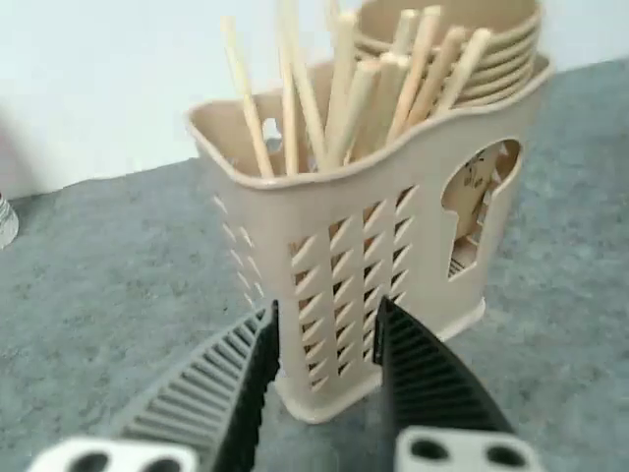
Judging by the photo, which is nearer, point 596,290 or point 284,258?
point 284,258

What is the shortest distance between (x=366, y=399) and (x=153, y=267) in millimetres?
167

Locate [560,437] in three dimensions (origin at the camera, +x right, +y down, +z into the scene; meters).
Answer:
(0.118, 0.096, 0.208)

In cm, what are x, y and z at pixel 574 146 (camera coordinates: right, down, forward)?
(19.7, -6.2, 32.9)

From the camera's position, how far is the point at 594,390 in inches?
8.69

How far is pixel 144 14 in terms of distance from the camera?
1.250 ft

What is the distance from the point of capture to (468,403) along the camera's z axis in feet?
0.290

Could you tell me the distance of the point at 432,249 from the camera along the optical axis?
8.05 inches

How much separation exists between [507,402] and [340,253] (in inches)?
4.79

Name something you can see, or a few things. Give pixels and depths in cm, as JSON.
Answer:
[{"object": "basket", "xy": [393, 256], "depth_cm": 19.2}]

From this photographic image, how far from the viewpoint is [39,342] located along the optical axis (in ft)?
0.897

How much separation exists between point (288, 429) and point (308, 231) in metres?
0.121

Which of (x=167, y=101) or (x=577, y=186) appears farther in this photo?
(x=167, y=101)

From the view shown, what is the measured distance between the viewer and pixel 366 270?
0.190m

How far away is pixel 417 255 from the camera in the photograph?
0.658 ft

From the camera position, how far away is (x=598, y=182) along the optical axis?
0.307 m

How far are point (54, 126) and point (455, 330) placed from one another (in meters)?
0.384

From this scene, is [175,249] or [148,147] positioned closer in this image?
[175,249]
